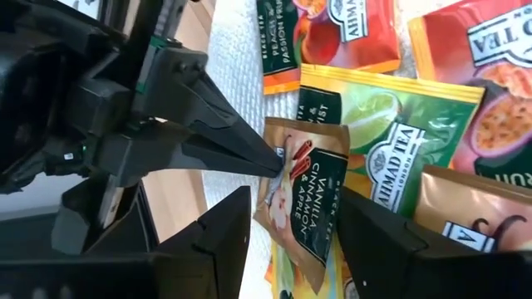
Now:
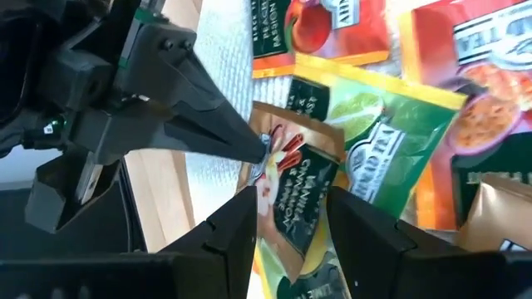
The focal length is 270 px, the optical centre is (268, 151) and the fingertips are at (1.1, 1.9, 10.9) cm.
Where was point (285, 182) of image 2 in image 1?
[298, 189]
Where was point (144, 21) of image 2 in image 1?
[159, 46]
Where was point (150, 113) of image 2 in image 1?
[168, 134]
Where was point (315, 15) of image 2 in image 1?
[323, 30]
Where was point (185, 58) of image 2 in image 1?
[198, 79]
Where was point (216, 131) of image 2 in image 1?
[232, 147]
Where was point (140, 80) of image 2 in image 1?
[157, 103]
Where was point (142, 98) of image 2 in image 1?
[159, 120]
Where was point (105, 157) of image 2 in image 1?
[127, 179]
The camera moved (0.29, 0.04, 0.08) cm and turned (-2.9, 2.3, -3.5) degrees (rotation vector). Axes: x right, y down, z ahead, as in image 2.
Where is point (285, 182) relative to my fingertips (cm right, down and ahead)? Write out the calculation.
In image 1: (298, 189)
Lens distortion: small
Corrected for the turn = (298, 189) rotated by (2.9, -2.3, 3.5) degrees = (285, 176)
Disparity in y = 176 - 182 = -6 px, too small to triangulate
Depth by eye ~ 13.3 cm
Right of the camera = (x - centre x) * depth / focal length = (285 - 268) * 13.3 / 270 = 0.8 cm
Down from the camera = (y - centre y) * depth / focal length = (182 - 151) * 13.3 / 270 = 1.5 cm
From the fingertips = (right, down, depth) - fingertips = (0.8, 1.5, 13.3) - (1.1, 1.9, 10.9) = (-0.3, -0.4, 2.4) cm
Would the fingertips close on that exact spot? no
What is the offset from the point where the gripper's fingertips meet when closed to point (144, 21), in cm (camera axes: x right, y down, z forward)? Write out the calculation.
In image 1: (159, 46)
Lens distortion: small
Corrected for the turn = (159, 46) rotated by (2.9, -2.3, 3.5) degrees = (151, 21)
Disparity in x = 151 - 144 = 7 px, too small to triangulate
Depth by eye ~ 11.4 cm
Right of the camera = (x - centre x) * depth / focal length = (144 - 268) * 11.4 / 270 = -5.2 cm
Down from the camera = (y - centre y) * depth / focal length = (21 - 151) * 11.4 / 270 = -5.5 cm
From the fingertips = (right, down, depth) - fingertips = (-5.2, -5.5, 11.4) - (1.1, 1.9, 10.9) = (-6.3, -7.4, 0.5) cm
Would the fingertips close on that exact spot? no
